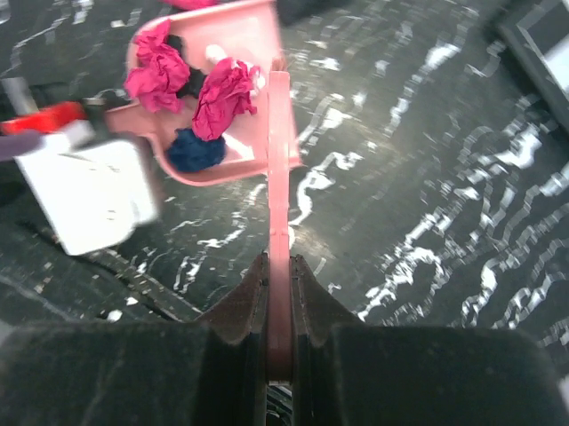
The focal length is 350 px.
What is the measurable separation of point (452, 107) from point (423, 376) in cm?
34.8

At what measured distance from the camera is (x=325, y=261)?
374mm

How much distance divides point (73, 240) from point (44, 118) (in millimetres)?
59

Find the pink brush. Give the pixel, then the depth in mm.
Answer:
[277,160], 151 mm

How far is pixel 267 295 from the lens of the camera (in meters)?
0.098

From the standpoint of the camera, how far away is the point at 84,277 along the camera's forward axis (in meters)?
0.385

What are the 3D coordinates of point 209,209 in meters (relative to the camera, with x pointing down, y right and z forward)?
(-0.008, -0.077, 0.357)

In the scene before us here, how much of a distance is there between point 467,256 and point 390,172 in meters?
0.128

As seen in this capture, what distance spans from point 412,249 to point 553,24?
229mm

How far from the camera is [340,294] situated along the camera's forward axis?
386 mm

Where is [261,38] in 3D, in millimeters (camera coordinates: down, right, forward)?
(-157, -20, 306)

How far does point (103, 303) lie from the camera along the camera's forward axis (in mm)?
394

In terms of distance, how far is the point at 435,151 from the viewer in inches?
13.33

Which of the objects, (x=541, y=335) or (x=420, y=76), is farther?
(x=541, y=335)

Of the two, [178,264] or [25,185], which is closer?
[25,185]

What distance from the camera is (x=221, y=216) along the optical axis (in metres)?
0.360

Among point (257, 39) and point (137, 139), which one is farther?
point (257, 39)

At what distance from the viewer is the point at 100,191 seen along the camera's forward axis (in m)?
0.148
